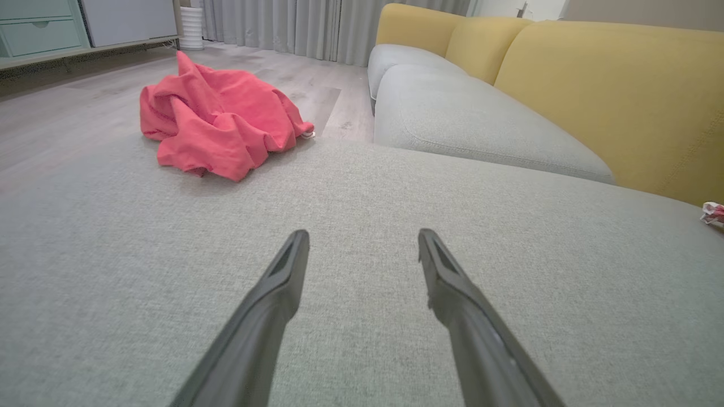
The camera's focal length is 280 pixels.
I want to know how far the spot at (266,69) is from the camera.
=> 241.0 cm.
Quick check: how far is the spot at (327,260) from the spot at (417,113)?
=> 60.9 cm.
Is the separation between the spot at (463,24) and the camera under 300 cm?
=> Yes.
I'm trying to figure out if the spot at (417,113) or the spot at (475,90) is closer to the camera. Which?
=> The spot at (417,113).
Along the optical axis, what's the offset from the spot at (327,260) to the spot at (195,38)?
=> 236.8 cm.
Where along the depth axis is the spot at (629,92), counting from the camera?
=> 70.2 cm.
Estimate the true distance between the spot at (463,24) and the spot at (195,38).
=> 245.8 cm.
